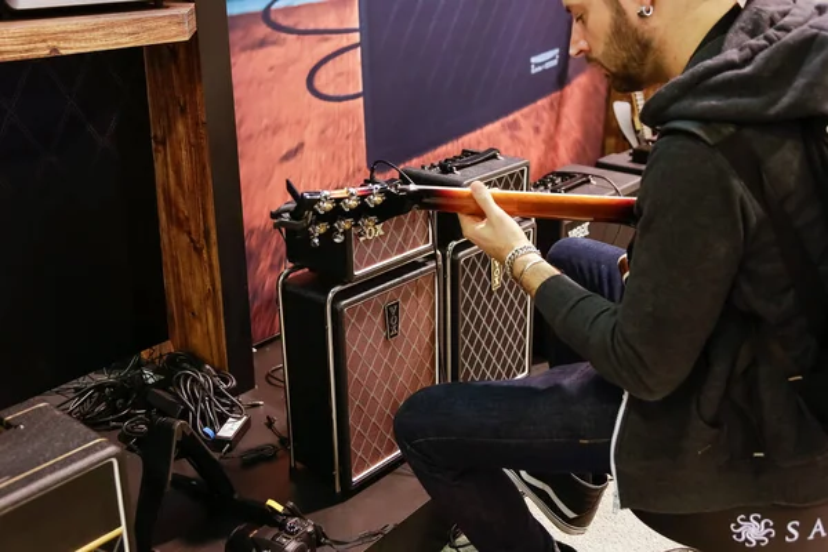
Physically, the wooden beam seen at column 186, row 200 is about 0.68 m in length.
The wooden beam seen at column 186, row 200 and the black sneaker seen at column 563, row 497 are 1.02 m apart.
Side to side, the width of the wooden beam seen at column 186, row 200 is about 0.11 m.
The small amplifier on floor seen at column 356, row 366 is roughly 0.31 m across.
